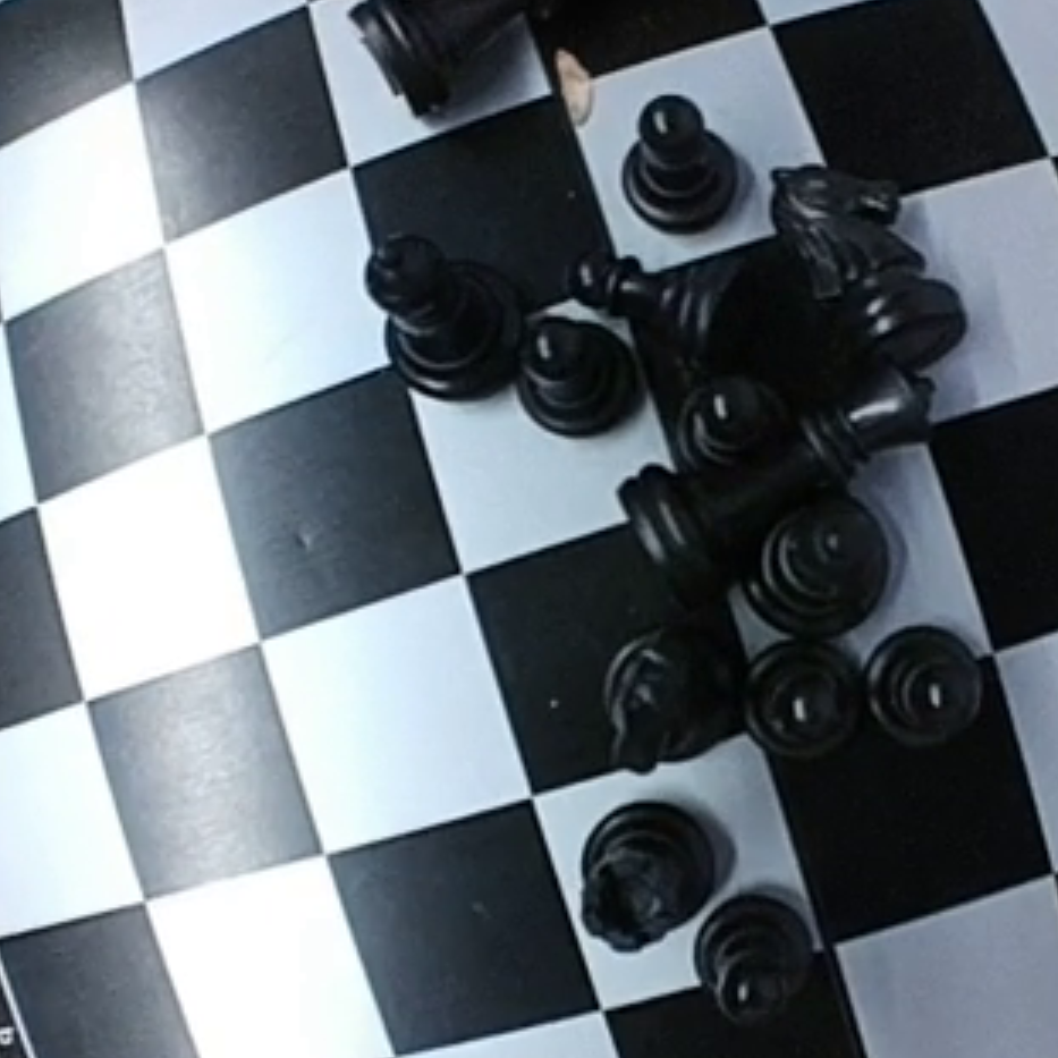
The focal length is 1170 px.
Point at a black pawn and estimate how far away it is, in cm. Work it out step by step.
Position in the image: (920, 675)
Endpoints: (925, 627), (925, 746)
Apparent size = 746 − 627 = 119 px
Actual size ≈ 1.5 cm
Distance = focal length × actual size / apparent size = 1170 × 1.5 / 119 = 14.7 cm
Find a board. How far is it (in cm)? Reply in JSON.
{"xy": [239, 627], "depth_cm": 16.1}
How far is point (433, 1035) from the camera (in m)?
0.157
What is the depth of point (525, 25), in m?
0.159
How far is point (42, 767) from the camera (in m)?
0.164
